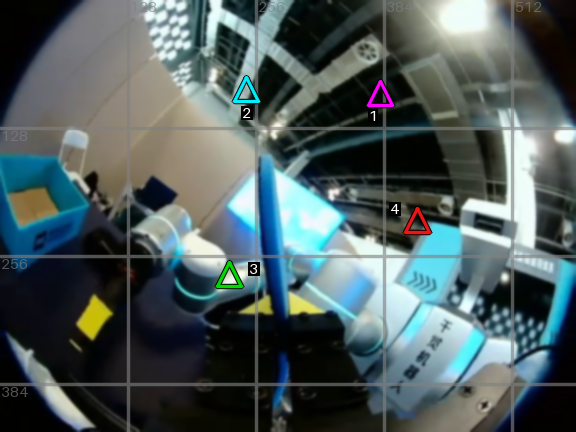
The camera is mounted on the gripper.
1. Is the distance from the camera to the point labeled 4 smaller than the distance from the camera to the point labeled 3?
Nope.
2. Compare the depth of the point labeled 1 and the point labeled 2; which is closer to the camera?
point labeled 1
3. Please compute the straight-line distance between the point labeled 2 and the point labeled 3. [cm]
827
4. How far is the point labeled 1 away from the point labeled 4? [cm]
485
